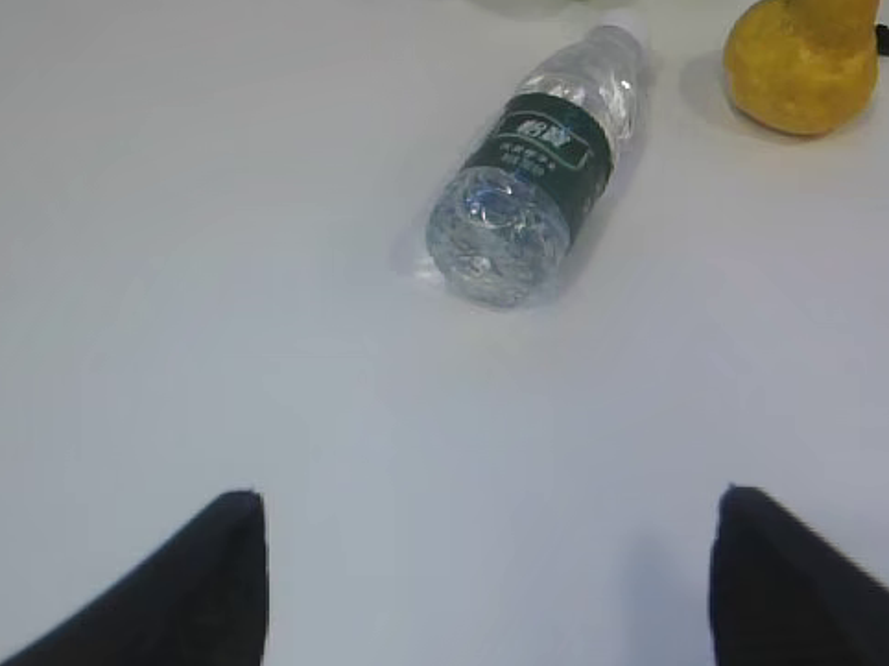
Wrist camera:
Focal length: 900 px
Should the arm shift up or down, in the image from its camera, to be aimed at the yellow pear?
Shift up, then it points at the yellow pear.
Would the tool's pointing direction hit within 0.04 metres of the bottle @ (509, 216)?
yep
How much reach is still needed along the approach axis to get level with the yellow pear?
0.350 metres more.
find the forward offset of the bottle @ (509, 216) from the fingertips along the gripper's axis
0.271 metres ahead.
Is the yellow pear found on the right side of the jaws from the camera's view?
yep
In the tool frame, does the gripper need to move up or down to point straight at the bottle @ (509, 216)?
It's down.
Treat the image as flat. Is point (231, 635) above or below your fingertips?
Point (231, 635) appears below the fingertips in the image.
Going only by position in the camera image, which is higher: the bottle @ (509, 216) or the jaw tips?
The bottle @ (509, 216) is higher in the camera image.
